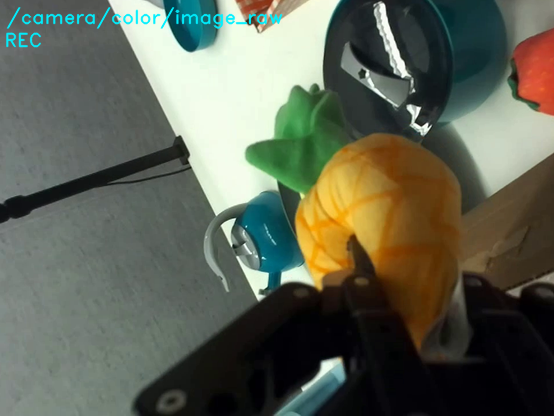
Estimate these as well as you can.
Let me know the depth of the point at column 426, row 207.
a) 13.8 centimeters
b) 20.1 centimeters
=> a)
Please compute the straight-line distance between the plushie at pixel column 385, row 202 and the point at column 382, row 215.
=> 0.5 centimeters.
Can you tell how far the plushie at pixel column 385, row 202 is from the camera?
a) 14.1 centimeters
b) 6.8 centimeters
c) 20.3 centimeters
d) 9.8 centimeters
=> a)
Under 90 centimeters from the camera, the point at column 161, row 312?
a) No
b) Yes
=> a)
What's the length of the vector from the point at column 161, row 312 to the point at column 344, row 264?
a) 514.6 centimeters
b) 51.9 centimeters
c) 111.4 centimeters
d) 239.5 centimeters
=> c)
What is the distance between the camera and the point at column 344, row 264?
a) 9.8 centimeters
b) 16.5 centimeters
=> b)
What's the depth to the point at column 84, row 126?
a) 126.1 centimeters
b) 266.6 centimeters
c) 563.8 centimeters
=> a)
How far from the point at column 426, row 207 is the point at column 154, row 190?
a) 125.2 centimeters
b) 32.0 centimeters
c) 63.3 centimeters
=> a)
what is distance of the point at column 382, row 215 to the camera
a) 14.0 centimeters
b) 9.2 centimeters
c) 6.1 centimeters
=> a)
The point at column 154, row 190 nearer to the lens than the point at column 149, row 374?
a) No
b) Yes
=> a)
